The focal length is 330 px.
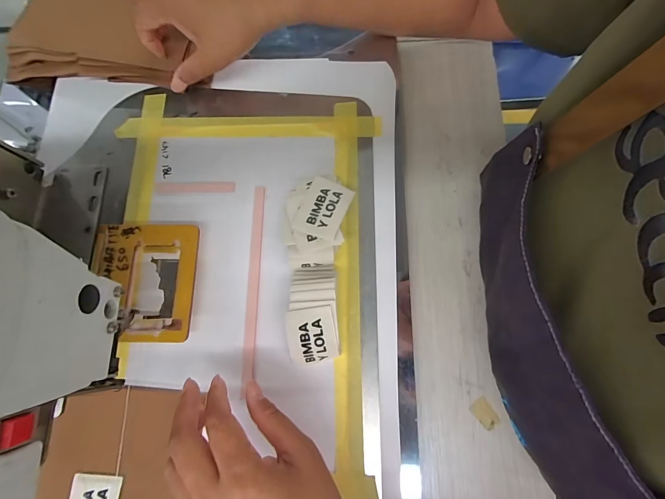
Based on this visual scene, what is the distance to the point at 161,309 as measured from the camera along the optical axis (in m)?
0.308

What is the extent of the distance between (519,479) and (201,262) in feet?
1.112

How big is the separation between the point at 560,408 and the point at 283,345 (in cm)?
20.3

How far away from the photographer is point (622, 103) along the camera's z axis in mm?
178

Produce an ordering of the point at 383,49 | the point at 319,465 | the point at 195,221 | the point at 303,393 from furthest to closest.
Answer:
the point at 383,49, the point at 195,221, the point at 303,393, the point at 319,465

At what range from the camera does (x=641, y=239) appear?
175 mm

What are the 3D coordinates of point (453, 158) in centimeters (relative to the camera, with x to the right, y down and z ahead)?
(12.9, -9.7, 34.8)

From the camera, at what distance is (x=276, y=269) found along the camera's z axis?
312mm

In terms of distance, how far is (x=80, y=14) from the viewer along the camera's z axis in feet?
1.276

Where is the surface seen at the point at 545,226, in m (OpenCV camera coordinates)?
(0.137, -0.015, 0.211)

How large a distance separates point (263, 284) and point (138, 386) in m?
0.141

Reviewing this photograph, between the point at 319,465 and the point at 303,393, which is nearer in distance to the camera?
the point at 319,465

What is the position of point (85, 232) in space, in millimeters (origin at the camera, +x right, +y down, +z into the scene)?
(-225, -15, 298)

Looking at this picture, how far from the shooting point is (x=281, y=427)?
0.225 m

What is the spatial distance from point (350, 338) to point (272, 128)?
0.229 metres

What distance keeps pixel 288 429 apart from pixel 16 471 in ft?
0.459

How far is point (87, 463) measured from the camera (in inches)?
10.89

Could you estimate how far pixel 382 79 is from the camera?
13.90 inches

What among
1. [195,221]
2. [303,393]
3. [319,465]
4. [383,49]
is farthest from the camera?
[383,49]

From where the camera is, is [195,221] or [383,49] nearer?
[195,221]

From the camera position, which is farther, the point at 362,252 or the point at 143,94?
the point at 143,94

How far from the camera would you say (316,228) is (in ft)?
0.933

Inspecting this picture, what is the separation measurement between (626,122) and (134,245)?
1.218 ft
